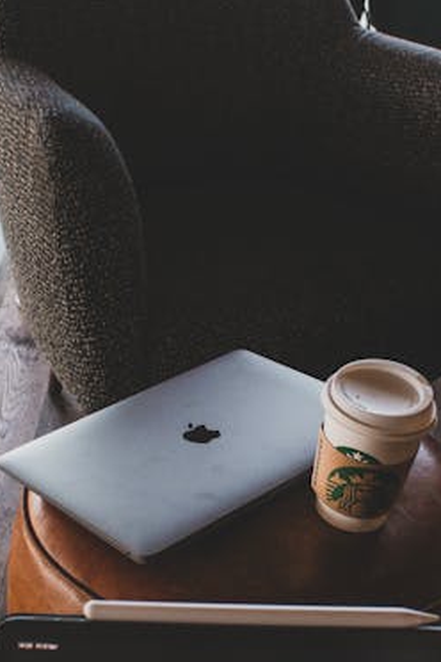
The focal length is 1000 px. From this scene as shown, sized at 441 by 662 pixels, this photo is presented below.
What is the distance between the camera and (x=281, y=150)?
6.17ft

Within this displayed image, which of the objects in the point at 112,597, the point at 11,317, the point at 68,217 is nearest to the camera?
the point at 112,597

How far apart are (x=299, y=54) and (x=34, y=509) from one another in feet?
3.86

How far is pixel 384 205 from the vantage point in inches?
69.8

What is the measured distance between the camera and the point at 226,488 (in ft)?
2.91

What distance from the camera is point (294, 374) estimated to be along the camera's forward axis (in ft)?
3.52

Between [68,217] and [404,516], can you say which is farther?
[68,217]

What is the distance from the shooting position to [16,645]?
1.86 ft

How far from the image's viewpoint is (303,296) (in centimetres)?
143

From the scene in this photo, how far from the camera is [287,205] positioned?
5.76ft

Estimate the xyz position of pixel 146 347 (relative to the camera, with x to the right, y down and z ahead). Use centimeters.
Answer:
(-10, 2, 135)

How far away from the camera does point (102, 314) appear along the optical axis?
1313 mm

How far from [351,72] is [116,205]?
2.21 ft

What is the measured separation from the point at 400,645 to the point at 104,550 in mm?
360

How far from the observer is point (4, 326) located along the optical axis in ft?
7.58

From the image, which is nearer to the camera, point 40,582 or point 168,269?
point 40,582

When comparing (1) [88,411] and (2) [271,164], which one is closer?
(1) [88,411]

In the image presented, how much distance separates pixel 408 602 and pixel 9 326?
64.5 inches

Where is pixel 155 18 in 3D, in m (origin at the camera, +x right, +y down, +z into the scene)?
(-0.11, -0.53, 1.80)

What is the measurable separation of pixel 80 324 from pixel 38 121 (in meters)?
0.26

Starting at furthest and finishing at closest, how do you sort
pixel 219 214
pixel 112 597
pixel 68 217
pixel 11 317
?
pixel 11 317
pixel 219 214
pixel 68 217
pixel 112 597

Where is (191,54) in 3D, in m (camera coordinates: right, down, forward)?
(-0.05, -0.48, 1.83)

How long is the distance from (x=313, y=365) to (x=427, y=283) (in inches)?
8.9
